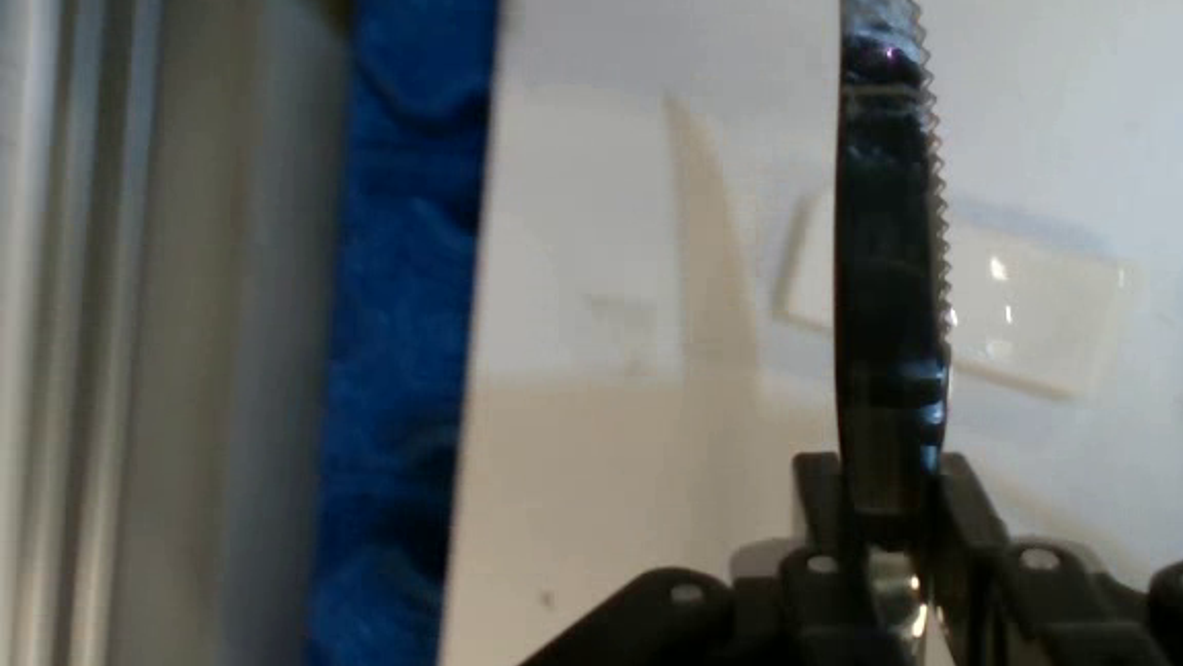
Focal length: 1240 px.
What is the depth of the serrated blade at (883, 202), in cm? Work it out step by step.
Physical span ≈ 1.4 cm
Endpoints: (836, 202), (941, 202)
Span in the image = 941 − 836 = 105 px
Depth = focal length × physical span / span in the image = 1240 × 1.4 / 105 = 16.5 cm
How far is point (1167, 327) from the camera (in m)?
0.295
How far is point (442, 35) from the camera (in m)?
0.547
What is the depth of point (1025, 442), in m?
0.301
